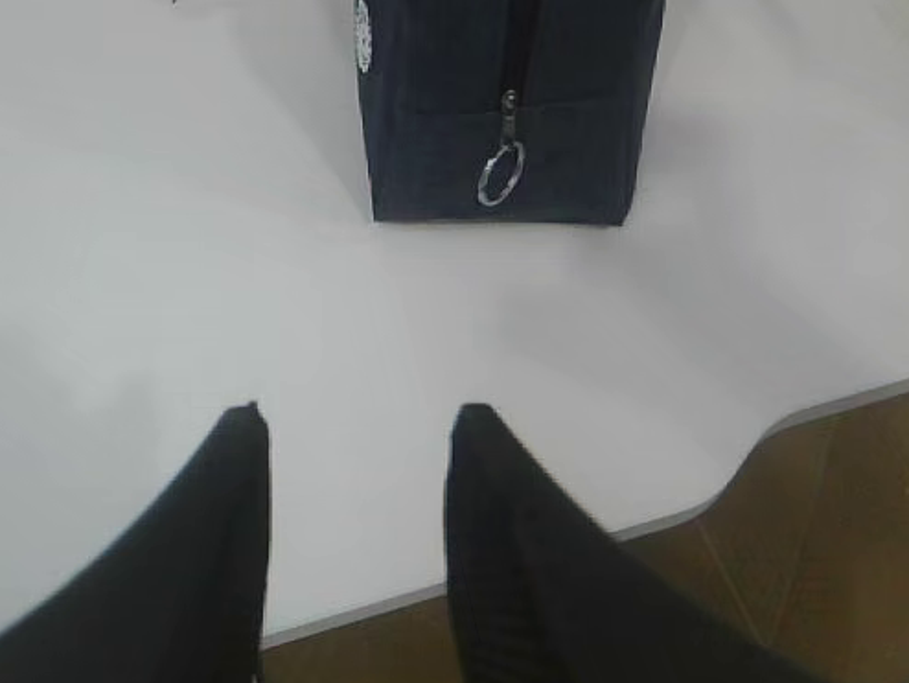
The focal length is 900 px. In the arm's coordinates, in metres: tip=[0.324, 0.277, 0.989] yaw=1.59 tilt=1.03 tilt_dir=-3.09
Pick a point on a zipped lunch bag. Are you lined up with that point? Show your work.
Zipped lunch bag: at (514, 11)
Where the gripper would land if it went straight down: below the picture
Error right in the picture ≈ 0.061 m
Error up in the picture ≈ 0.251 m
Picture right, in the arm's axes = (cos(yaw), sin(yaw)) = (cos(1.59), sin(1.59)) = (-0.019, 1.000)
Picture up, in the arm's axes = (-sin(yaw), cos(yaw)) = (-1.000, -0.019)
Move = error right × picture right + error up × picture up = 0.061 × (-0.019, 1.000) + 0.251 × (-1.000, -0.019) = (-0.252, 0.056) m
Target = tip + move = (0.324, 0.277) + (-0.252, 0.056) = (0.072, 0.333) m
Distance to move = √((-0.252)² + 0.056²) = 0.258 m
Lined up (within 0.02 m)? 0.258 ≥ 0.02, so no
